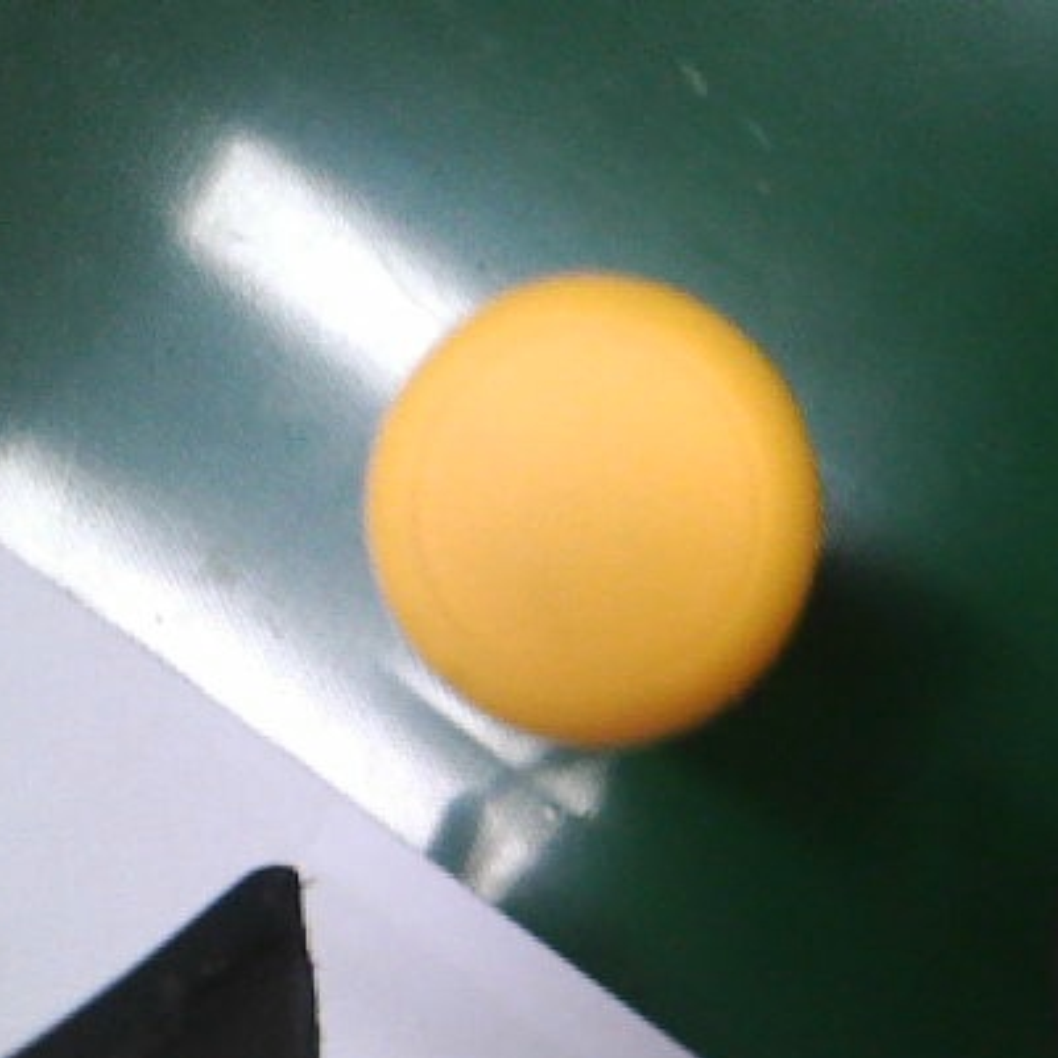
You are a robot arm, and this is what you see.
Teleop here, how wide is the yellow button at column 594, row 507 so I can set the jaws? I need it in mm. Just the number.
35

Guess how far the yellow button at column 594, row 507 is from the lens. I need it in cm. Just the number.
9.6

